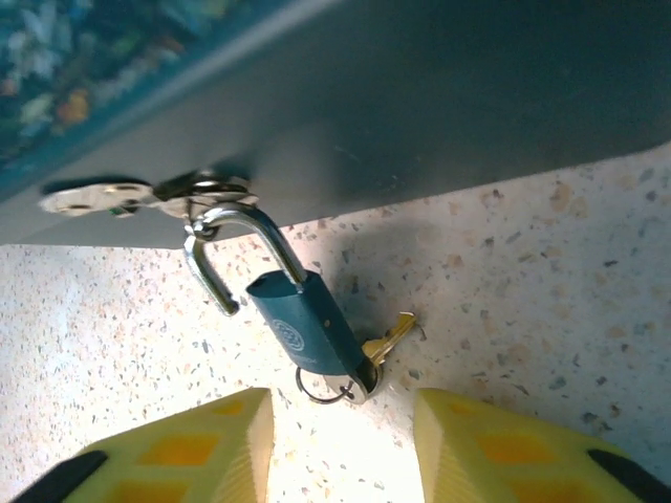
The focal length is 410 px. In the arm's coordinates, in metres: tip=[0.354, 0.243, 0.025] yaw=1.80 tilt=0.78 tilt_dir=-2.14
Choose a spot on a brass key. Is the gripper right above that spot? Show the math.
Brass key: at (395, 335)
Where the gripper would land: (371, 395)
Offset right in the picture: about 0.006 m
Offset up in the picture: about 0.015 m
Picture right, in the arm's axes = (cos(yaw), sin(yaw)) = (cos(1.80), sin(1.80)) = (-0.227, 0.974)
Picture up, in the arm's axes = (-sin(yaw), cos(yaw)) = (-0.974, -0.227)
Move = offset right * picture right + offset up * picture up = 0.006 * (-0.227, 0.974) + 0.015 * (-0.974, -0.227) = (-0.016, 0.002) m
New position = tip + move = (0.354, 0.243) + (-0.016, 0.002) = (0.338, 0.245) m
Length of the move = sqrt((-0.016)^2 + 0.002^2) = 0.016 m
Lined up (within 0.02 m)? 0.016 < 0.02, so yes
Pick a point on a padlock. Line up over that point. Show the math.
Padlock: at (305, 330)
Where the gripper would land: (371, 395)
Offset right in the picture: about -0.008 m
Offset up in the picture: about 0.017 m
Picture right, in the arm's axes = (cos(yaw), sin(yaw)) = (cos(1.80), sin(1.80)) = (-0.227, 0.974)
Picture up, in the arm's axes = (-sin(yaw), cos(yaw)) = (-0.974, -0.227)
Move = offset right * picture right + offset up * picture up = -0.008 * (-0.227, 0.974) + 0.017 * (-0.974, -0.227) = (-0.015, -0.012) m
New position = tip + move = (0.354, 0.243) + (-0.015, -0.012) = (0.339, 0.231) m
Length of the move = sqrt((-0.015)^2 + (-0.012)^2) = 0.019 m
Already lined up (within 0.02 m)? 0.019 < 0.02, so yes
